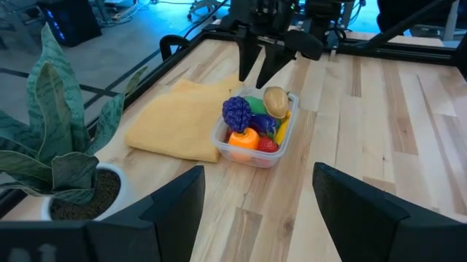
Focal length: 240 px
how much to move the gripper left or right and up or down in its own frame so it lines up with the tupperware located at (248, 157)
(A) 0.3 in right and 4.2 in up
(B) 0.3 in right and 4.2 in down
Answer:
B
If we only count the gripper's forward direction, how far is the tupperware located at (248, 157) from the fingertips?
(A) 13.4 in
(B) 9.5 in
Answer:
B
